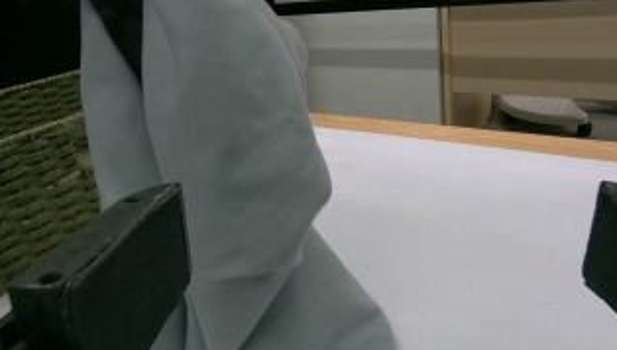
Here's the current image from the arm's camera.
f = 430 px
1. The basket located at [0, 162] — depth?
Approximately 14.4 inches.
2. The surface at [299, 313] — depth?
Approximately 8.9 inches.
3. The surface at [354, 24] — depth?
Approximately 64.8 inches.
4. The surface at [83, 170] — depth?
Approximately 16.4 inches.
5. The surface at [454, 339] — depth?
Approximately 9.9 inches.
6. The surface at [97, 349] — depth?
Approximately 2.6 inches.
